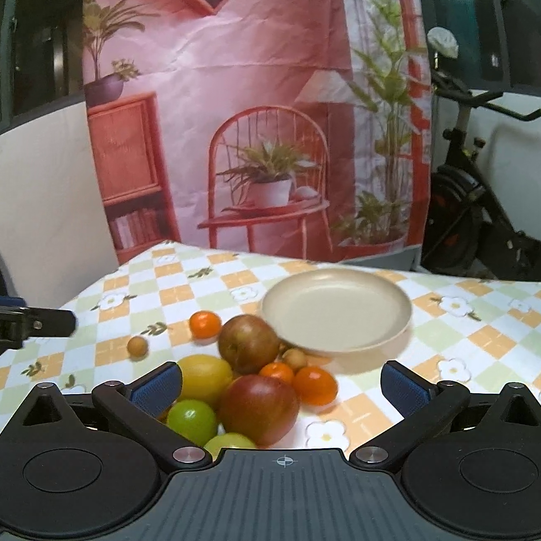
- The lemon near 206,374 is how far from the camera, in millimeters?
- 273mm
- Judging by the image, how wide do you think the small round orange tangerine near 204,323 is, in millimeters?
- 41mm
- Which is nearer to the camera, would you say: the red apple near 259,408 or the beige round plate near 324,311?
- the red apple
